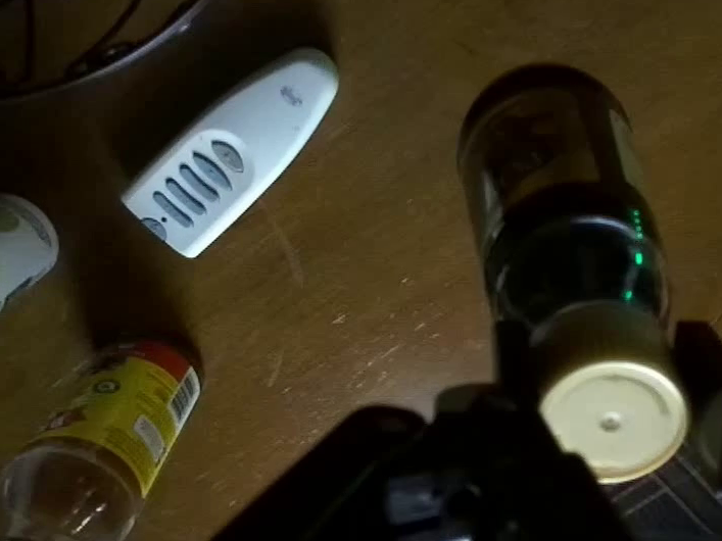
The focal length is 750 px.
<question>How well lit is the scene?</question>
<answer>Dim, with dark shadows</answer>
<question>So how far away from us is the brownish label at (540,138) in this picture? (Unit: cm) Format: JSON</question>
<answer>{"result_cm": 21.9}</answer>
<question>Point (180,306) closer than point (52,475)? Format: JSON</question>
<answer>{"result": false}</answer>
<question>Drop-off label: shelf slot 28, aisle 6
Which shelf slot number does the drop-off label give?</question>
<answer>The label gives shelf slot 28.</answer>
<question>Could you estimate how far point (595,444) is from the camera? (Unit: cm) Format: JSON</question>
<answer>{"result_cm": 14.8}</answer>
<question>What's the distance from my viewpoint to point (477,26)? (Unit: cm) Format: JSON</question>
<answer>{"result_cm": 37.1}</answer>
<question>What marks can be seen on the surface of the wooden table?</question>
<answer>The brown wood has several pale scratches and scuffs on it.</answer>
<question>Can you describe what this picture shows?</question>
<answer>A robot gripper is at a dark bottle with a pale gold cap on a scratched wooden table, with a white remote-like device and a clear container with a yellow and red label nearby.</answer>
